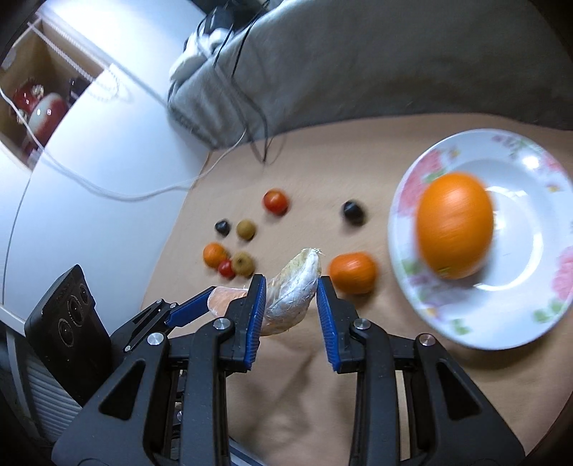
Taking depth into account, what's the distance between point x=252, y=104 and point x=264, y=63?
9.7 cm
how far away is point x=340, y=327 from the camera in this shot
7.9 cm
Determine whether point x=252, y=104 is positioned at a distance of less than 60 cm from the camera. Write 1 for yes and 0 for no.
1
